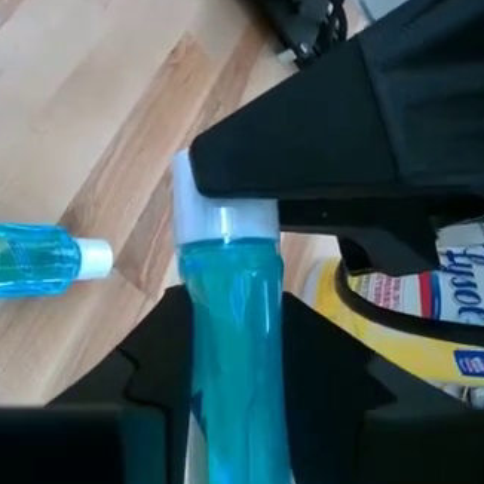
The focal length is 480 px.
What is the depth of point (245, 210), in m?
0.095
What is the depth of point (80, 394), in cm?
6.2
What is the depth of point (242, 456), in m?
0.086
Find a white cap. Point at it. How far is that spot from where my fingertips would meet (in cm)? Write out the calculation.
Where the fingertips would meet: pixel (232, 309), depth ≈ 10.9 cm
White cap: pixel (94, 247), depth ≈ 26.2 cm
Forward = object depth − fingertip depth = 26.2 − 10.9 = 15.3 cm
Right of the fingertips ≈ -6.0 cm
Down from the fingertips ≈ -0.8 cm
Total distance = √(forward² + right² + down²) = √(15.3² + (-6.0)² + (-0.8)²) = 16.5 cm
